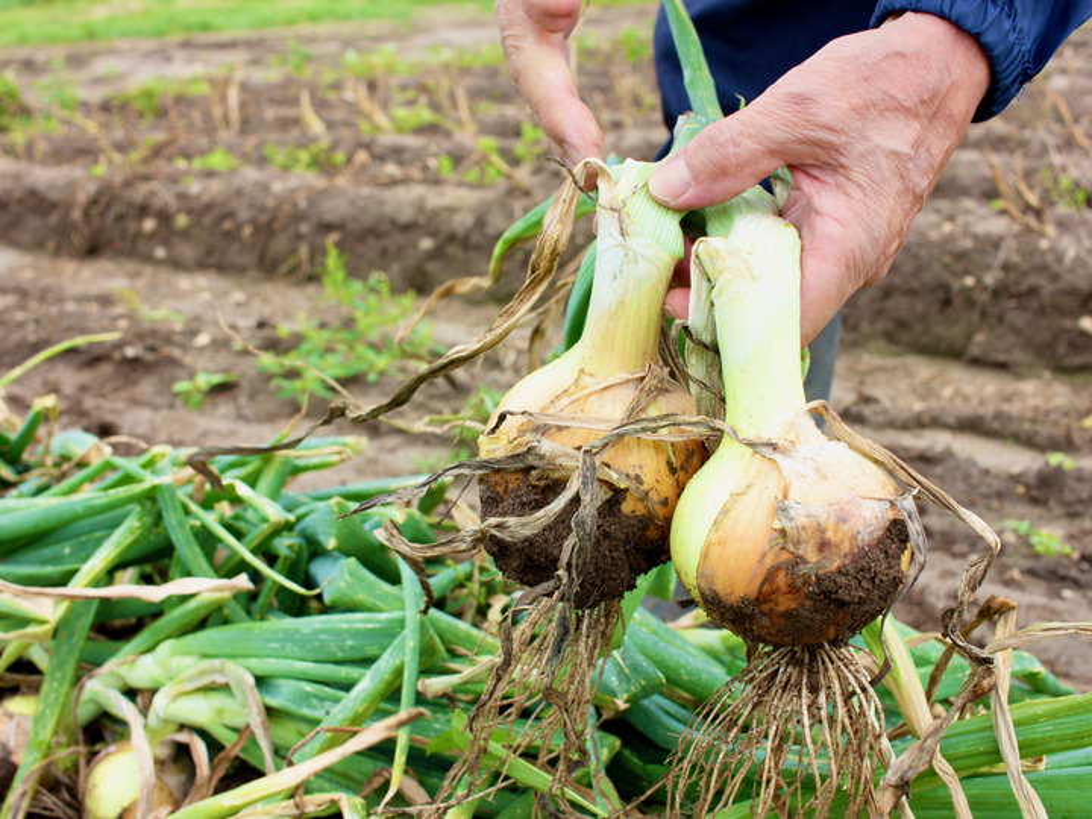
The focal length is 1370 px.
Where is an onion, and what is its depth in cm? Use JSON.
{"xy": [607, 401], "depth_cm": 50.2}
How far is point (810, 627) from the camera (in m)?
0.462
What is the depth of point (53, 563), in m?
0.694
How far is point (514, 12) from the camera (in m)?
0.657
